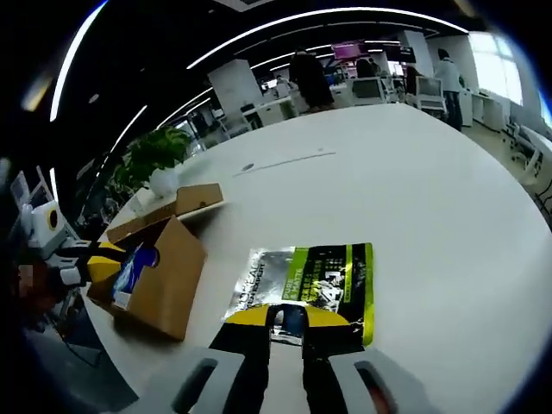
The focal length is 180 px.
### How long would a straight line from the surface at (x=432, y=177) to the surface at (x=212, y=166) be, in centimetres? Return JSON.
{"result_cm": 74.9}

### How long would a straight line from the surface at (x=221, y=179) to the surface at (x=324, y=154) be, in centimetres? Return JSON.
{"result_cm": 31.5}

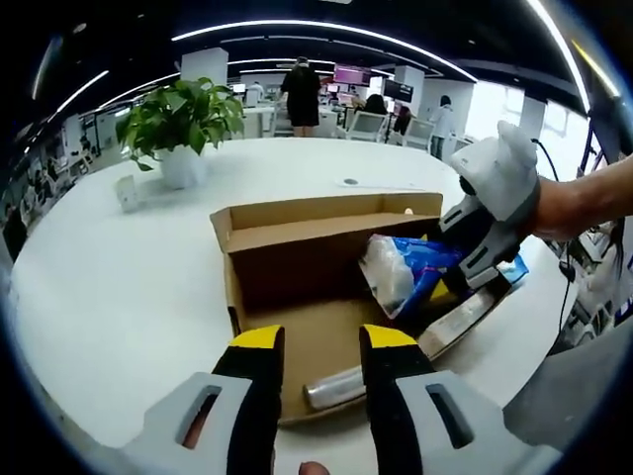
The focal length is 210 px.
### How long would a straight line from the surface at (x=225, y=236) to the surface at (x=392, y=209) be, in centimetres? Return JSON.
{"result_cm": 30.5}

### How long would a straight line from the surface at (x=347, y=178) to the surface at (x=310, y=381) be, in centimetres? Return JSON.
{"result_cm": 52.2}

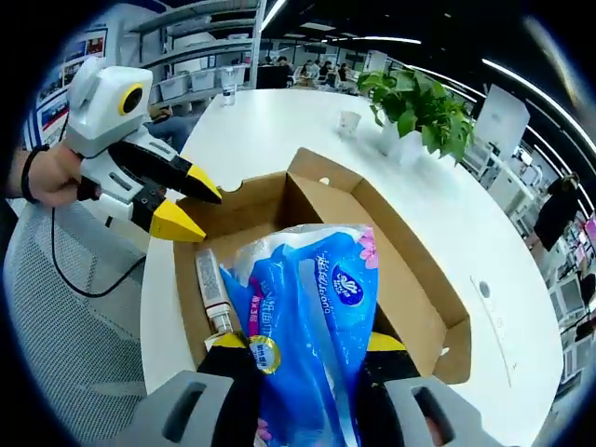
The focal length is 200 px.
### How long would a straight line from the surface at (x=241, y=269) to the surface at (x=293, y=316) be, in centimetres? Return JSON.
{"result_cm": 3.7}

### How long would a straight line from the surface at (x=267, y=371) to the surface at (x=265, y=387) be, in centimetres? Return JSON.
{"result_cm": 0.9}

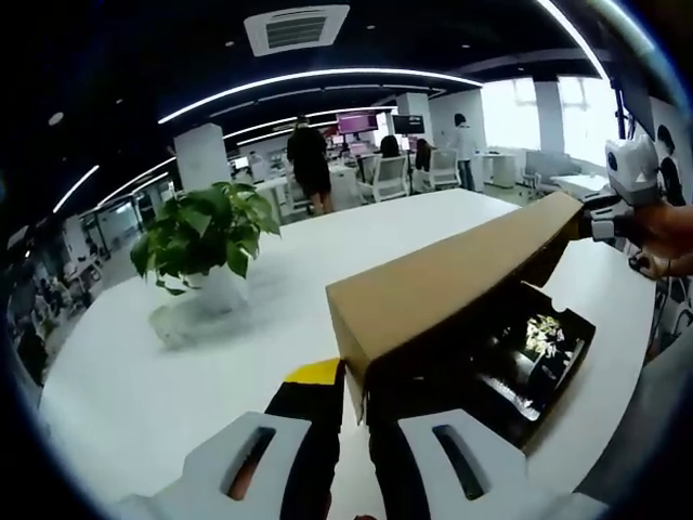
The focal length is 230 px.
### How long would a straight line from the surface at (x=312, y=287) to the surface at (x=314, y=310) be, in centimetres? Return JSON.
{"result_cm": 8.9}

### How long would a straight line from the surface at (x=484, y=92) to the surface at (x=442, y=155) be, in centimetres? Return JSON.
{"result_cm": 348.7}

